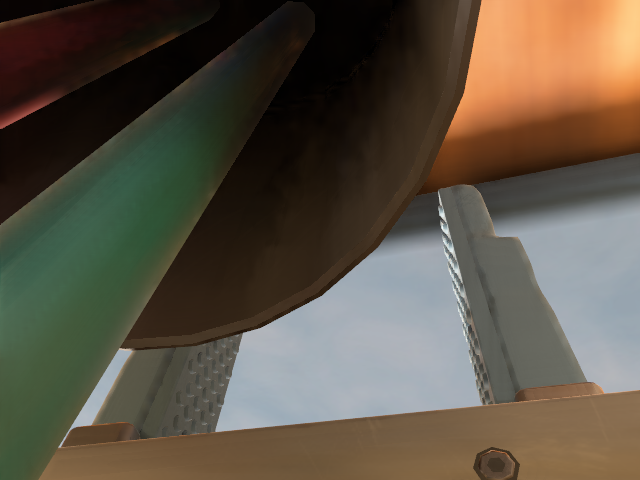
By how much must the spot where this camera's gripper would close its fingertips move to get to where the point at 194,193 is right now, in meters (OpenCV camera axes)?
(-0.019, -0.003, -0.103)

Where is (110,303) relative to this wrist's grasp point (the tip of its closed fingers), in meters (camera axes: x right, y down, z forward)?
(-0.021, 0.006, -0.119)

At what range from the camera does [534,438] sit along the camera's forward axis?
6.0 centimetres

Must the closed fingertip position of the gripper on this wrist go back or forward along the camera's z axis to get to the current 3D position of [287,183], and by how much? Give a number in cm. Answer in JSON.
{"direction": "back", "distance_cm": 4.5}

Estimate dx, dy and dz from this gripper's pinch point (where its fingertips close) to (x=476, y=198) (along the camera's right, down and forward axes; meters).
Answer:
(0.033, -0.009, -0.020)

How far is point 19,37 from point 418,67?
2.12 inches

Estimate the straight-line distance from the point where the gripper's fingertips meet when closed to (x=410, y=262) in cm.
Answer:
3.7

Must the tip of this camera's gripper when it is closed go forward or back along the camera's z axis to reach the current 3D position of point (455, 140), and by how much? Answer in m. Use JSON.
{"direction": "forward", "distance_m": 0.034}

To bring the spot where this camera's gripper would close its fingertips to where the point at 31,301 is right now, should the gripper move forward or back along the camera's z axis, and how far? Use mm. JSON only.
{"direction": "back", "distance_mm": 124}

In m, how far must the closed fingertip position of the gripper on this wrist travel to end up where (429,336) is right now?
0.065

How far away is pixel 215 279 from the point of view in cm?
8.5

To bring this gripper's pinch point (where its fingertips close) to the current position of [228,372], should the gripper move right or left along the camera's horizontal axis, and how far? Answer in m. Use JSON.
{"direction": "left", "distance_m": 0.028}

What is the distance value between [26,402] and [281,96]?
0.543 ft

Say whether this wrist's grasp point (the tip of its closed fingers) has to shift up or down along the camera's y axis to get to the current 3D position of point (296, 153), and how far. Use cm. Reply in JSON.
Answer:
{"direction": "up", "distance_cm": 1.9}

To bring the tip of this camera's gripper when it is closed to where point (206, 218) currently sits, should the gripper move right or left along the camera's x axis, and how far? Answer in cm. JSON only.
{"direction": "left", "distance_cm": 2.9}

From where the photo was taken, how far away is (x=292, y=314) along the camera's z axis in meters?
0.196

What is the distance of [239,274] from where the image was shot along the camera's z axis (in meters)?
0.083

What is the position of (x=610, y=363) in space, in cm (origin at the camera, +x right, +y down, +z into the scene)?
(10.6, 4.5, 19.5)

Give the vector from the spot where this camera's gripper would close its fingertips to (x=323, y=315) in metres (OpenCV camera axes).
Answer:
(-0.005, 0.029, 0.041)

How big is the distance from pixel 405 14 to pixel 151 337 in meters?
0.084
